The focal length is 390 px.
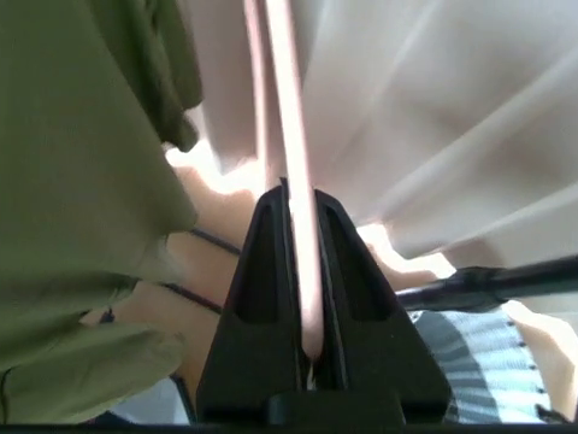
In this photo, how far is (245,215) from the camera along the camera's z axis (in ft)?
3.232

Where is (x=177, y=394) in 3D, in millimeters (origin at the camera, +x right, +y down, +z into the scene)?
(-250, 399, 864)

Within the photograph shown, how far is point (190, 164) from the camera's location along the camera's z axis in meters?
0.995

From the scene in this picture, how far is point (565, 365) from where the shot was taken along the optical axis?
1.076 meters

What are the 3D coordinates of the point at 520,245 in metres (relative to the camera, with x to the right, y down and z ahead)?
(0.459, 0.056, 0.797)

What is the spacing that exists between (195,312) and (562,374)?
38.70 inches

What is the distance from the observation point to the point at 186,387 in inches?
35.00

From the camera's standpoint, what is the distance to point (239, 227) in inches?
38.41

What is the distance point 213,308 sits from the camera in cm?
94.2

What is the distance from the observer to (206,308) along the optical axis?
0.938 metres

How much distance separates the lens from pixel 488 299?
0.292 meters

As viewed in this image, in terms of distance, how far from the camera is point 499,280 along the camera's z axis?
0.911ft

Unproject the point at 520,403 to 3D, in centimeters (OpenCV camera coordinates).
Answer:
(37.7, 30.3, 65.2)

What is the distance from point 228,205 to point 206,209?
56mm
